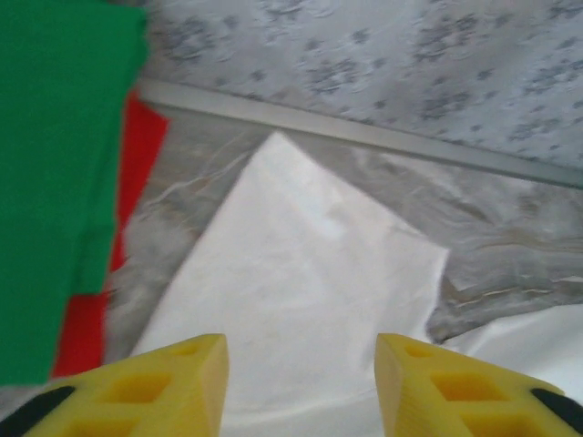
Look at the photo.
tool tip to the cloth seen at (x=74, y=56), distance please
Report lengths in inches.
7.4 in
